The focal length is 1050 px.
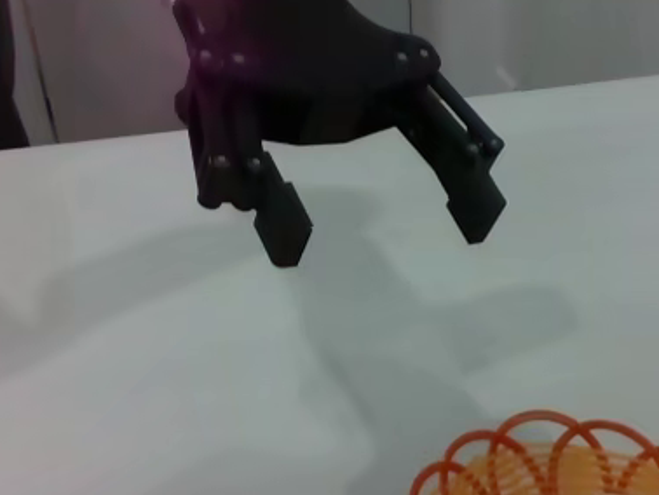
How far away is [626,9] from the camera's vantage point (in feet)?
3.69

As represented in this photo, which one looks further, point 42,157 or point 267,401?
point 42,157

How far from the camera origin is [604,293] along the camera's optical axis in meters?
0.59

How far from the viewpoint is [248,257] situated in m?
0.63

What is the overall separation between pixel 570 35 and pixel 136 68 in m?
0.83

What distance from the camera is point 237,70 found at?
37.1cm

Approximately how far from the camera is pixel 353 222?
0.67m

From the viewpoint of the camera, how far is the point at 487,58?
1602 mm

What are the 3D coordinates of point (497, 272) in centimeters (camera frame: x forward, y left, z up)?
(60.9, -9.8, -1.4)

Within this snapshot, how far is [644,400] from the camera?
1.649 ft

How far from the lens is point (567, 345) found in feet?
1.78

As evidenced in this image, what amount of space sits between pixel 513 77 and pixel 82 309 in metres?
1.05

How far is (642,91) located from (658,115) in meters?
0.05

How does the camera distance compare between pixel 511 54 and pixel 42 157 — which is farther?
pixel 511 54

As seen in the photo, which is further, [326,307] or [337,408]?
[326,307]

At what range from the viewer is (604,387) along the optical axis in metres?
0.51

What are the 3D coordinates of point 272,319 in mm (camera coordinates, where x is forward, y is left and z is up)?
(573, 31, -39)

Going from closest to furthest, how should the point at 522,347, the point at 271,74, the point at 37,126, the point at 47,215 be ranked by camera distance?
the point at 271,74 → the point at 522,347 → the point at 47,215 → the point at 37,126

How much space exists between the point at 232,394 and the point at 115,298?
114 mm

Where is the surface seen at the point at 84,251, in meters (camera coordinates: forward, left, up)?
(0.642, 0.144, -0.003)

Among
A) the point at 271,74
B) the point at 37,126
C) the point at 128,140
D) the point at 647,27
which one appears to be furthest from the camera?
the point at 37,126

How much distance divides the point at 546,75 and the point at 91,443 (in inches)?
40.65

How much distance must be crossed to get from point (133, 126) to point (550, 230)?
1366mm
